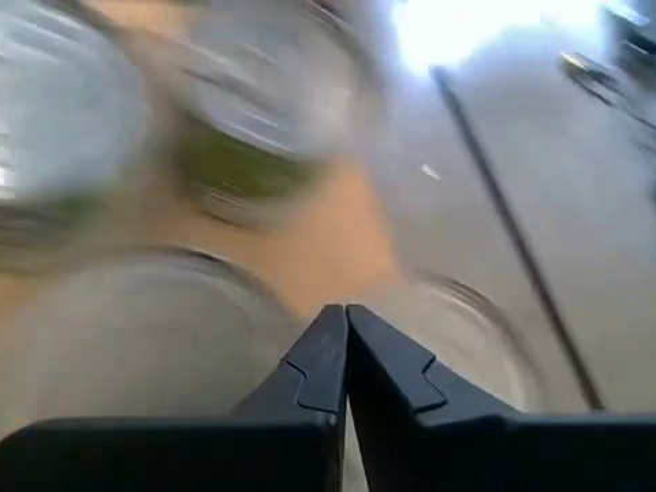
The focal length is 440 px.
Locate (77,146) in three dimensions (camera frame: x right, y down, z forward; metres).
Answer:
(-0.076, -0.030, 0.130)

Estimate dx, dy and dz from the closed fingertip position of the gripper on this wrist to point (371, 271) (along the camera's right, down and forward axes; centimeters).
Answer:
(1.6, -0.6, 11.7)

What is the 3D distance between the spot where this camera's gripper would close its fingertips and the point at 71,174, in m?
0.092

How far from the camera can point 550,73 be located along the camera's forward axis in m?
2.344

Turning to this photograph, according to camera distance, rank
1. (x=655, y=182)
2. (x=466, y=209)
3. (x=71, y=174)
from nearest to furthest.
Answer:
(x=71, y=174) → (x=466, y=209) → (x=655, y=182)

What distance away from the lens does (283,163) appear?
163 mm

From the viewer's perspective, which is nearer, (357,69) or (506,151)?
(357,69)

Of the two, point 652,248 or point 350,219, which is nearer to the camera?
point 350,219

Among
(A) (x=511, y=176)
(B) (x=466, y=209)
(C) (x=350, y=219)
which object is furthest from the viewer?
(A) (x=511, y=176)

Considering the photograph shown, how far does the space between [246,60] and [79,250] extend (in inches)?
3.77

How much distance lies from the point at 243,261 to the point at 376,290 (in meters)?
0.068

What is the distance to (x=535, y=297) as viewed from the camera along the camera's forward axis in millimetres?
1651

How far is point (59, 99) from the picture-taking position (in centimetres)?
13.5

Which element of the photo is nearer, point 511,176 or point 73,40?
point 73,40

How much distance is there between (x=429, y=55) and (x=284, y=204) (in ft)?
6.755

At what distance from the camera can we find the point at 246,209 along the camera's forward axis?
0.193 metres

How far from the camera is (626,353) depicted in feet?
5.634

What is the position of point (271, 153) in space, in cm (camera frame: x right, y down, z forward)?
(-2.0, -3.3, 15.7)

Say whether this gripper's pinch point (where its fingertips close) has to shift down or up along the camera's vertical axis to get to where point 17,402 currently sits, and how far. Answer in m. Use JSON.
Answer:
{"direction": "down", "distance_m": 0.036}

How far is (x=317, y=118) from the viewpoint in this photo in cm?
16.9

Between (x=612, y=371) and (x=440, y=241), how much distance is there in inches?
31.65

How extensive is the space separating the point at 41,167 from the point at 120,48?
55mm

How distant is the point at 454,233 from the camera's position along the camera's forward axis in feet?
5.329

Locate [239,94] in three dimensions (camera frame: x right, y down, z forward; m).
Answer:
(-0.032, -0.055, 0.161)

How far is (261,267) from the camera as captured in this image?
0.670 feet

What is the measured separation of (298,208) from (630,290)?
6.911 feet

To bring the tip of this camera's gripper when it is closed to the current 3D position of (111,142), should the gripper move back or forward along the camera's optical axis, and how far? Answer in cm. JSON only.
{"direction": "forward", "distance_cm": 2.5}
